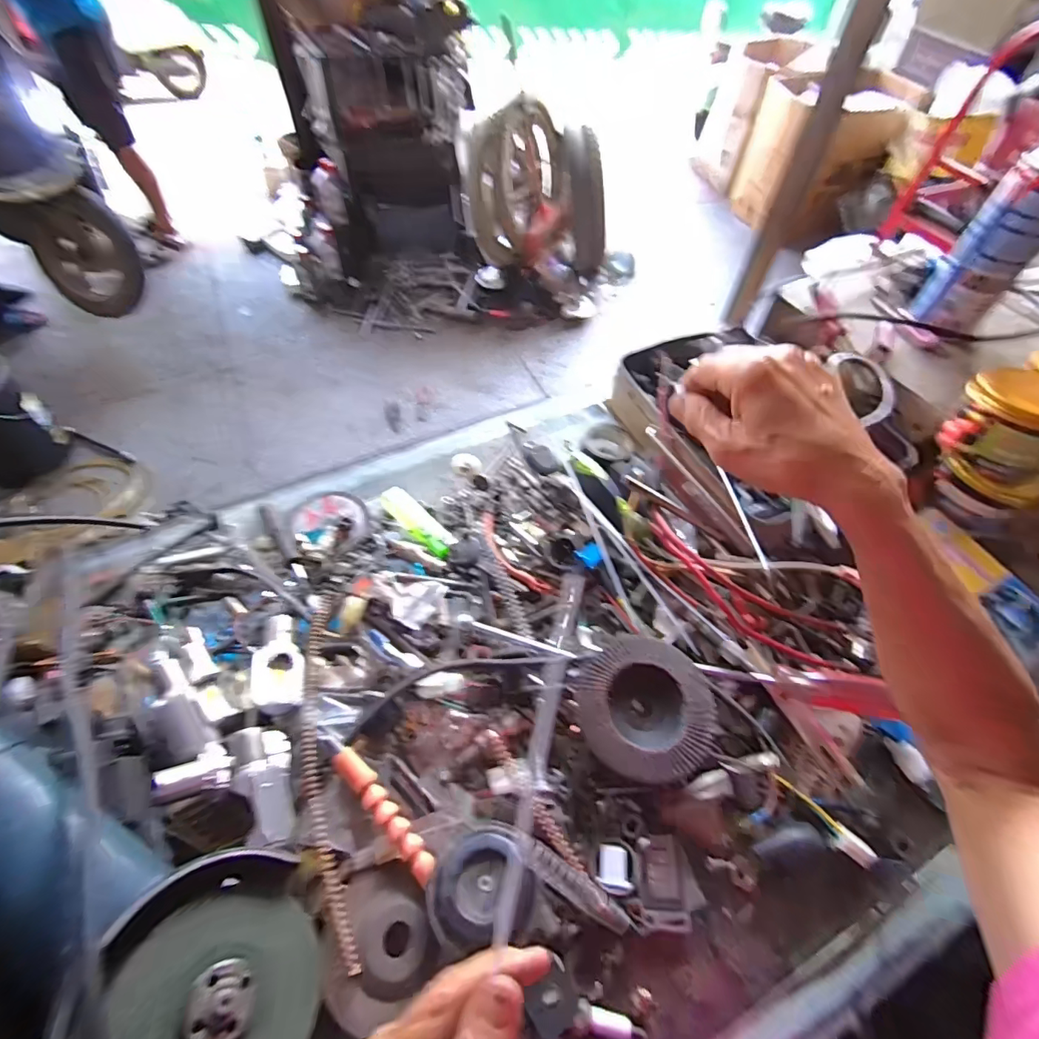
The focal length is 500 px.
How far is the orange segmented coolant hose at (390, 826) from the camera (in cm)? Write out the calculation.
Endpoints: (339, 748), (431, 878)
True size ≈ 10.4 cm
Size in the image = √((431 − 339)² + (878 − 748)²) = 159 px
Depth = focal length × true size ÷ size in the image = 500 × 10.4 ÷ 159 = 32.7 cm
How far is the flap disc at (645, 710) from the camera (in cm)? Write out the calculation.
Endpoints: (646, 637), (646, 785)
True size ≈ 10.7 cm
Size in the image = 785 − 637 = 148 px
Depth = focal length × true size ÷ size in the image = 500 × 10.7 ÷ 148 = 36.1 cm
